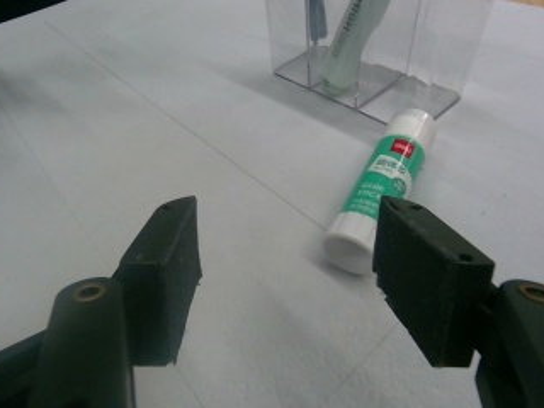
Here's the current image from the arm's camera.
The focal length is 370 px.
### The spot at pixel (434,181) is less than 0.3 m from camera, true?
Yes.

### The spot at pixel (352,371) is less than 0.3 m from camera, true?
Yes.

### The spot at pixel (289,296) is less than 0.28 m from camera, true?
Yes.

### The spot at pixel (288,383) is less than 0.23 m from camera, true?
Yes.

